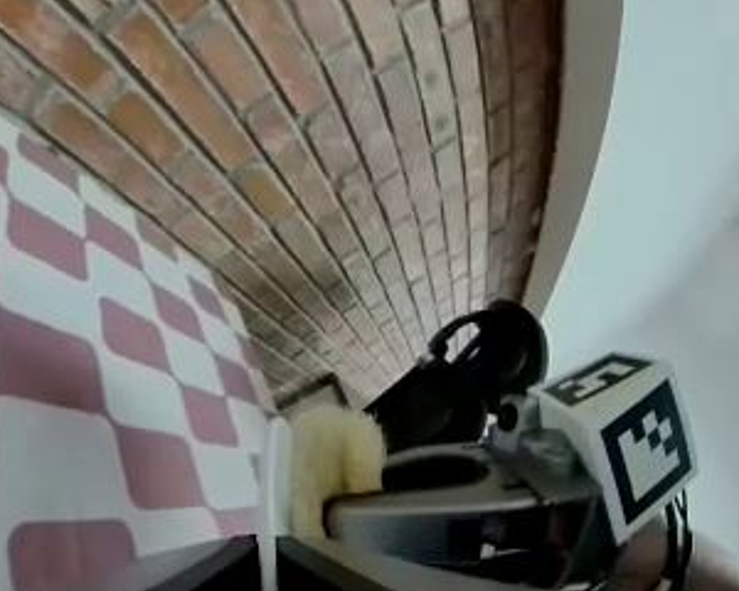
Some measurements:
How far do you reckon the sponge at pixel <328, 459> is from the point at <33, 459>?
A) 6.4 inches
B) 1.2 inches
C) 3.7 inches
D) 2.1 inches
A
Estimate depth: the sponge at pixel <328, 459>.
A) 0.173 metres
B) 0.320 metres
A
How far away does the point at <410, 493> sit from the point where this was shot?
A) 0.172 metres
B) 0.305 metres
A
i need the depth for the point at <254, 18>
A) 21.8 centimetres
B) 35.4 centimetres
B
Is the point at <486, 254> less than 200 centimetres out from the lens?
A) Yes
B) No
A
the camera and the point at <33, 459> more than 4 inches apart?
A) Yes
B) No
A
